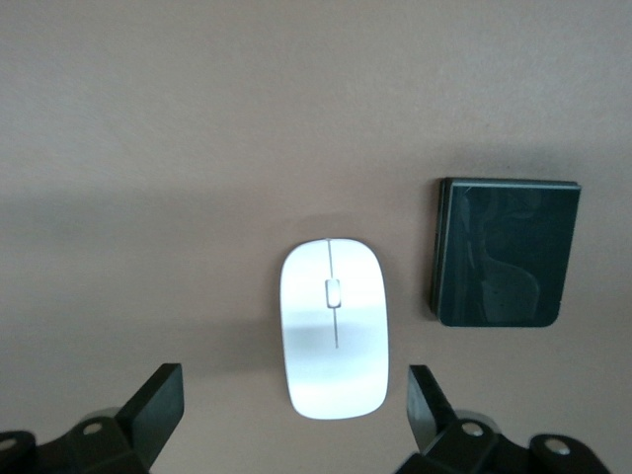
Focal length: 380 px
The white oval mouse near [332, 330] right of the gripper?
yep
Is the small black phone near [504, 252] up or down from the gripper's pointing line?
up
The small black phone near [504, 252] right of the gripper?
yep
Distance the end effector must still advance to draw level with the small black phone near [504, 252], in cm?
4.6
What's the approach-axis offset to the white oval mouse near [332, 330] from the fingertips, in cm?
3.9
